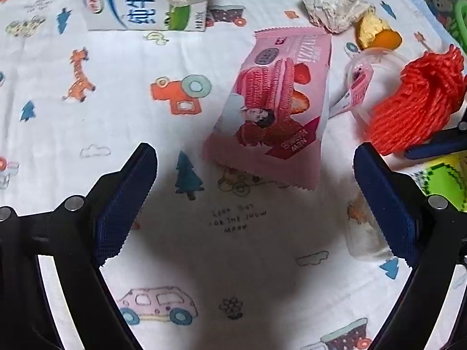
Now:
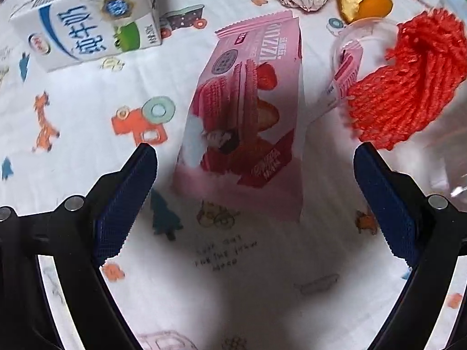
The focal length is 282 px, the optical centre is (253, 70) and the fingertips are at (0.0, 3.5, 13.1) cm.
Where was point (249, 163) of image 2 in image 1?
[280, 138]
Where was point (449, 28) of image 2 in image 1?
[457, 67]
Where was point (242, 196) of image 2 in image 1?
[268, 164]
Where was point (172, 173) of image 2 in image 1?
[205, 140]
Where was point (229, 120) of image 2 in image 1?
[267, 101]
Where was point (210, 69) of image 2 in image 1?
[252, 60]
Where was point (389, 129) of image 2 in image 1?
[390, 137]
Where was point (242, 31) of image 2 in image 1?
[282, 35]
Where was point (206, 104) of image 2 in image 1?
[249, 86]
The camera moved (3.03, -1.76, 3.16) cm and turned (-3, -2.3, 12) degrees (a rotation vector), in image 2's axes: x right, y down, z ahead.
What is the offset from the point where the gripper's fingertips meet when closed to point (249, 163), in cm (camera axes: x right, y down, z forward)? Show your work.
Match in image 1: (280, 138)
Lens distortion: small
With the camera's turn undone = (280, 138) rotated by (3, 2.3, -12) degrees = (303, 115)
Parallax in x = 303 - 249 = 54 px
Pixels from centre = 303 - 253 = 50 px
Depth = (focal length * move right - pixels from centre * move ahead) / parallax = (282 * 3.03 - 50 * 3.16) / 54 = (854.46 - 158) / 54 = 696.46 / 54 = 12.9 cm
Right of the camera = (x - centre x) * depth / focal length = (249 - 253) * 12.9 / 282 = -0.2 cm
Down from the camera = (y - centre y) * depth / focal length = (163 - 70) * 12.9 / 282 = 4.3 cm
Offset = (right, down, depth) - fingertips = (-0.2, 4.3, 12.9) - (0.0, 3.5, 13.1) = (-0.2, 0.8, -0.2) cm
Between the fingers? yes
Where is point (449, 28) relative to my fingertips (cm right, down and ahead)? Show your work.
Match in image 1: (457, 67)
Lens distortion: large, but it has little effect on this depth
With the camera's turn undone = (457, 67) rotated by (3, 2.3, -12) degrees = (469, 7)
Parallax in y = 7 - 28 = -21 px
Pixels from centre = 7 - 70 = -63 px
Depth = (focal length * move down - pixels from centre * move ahead) / parallax = (282 * (-1.76) - (-63) * 3.16) / (-21) = (-496.32 - (-199.08)) / (-21) = -297.24 / (-21) = 14.2 cm
Right of the camera ~ 12.2 cm
Down from the camera ~ -2.6 cm
Offset = (right, down, depth) - fingertips = (12.2, -2.6, 14.2) - (0.0, 3.5, 13.1) = (12.2, -6.1, 1.1) cm
Between the fingers? no
